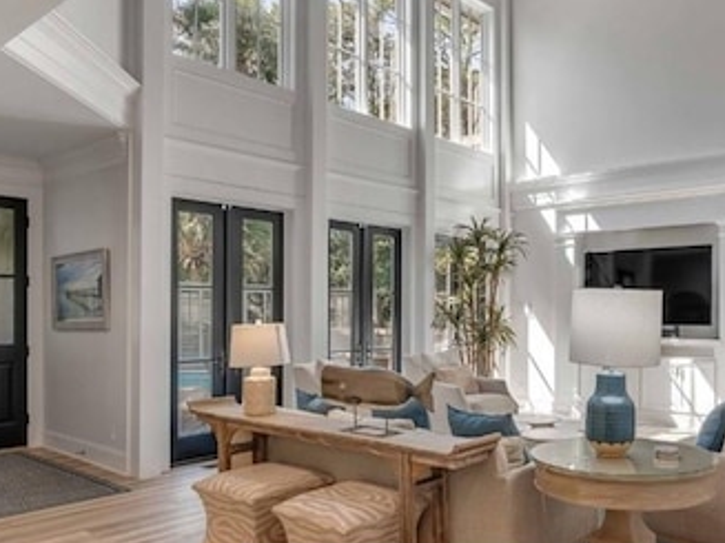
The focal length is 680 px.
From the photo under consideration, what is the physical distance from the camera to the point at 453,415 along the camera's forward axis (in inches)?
119

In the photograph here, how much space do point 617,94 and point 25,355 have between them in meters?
6.62

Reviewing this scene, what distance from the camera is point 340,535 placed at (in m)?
2.80

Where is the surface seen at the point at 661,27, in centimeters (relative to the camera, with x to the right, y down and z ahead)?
(333, -272, 727)

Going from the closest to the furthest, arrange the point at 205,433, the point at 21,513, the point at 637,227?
1. the point at 21,513
2. the point at 205,433
3. the point at 637,227

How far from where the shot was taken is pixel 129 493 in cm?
494

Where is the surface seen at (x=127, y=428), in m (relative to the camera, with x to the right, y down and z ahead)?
(-1.75, 1.22, 5.55)

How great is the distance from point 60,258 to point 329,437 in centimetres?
422

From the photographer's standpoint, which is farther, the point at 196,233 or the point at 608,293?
the point at 196,233

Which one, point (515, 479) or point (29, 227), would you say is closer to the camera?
point (515, 479)

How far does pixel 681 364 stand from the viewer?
22.1 ft

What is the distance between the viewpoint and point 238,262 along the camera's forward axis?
6222mm

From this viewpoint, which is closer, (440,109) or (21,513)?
(21,513)

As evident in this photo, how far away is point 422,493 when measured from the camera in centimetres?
297

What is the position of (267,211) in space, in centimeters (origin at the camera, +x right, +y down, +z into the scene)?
(-81, -53, 648)

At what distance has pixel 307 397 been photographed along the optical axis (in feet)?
13.5

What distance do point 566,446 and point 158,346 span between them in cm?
367

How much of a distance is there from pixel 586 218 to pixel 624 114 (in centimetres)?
126

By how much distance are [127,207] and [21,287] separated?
71.5 inches

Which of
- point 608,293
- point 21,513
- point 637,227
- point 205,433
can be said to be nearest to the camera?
point 608,293

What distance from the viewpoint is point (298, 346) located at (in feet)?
21.2

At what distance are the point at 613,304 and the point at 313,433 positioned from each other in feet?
5.06

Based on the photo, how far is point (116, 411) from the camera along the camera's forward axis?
225 inches
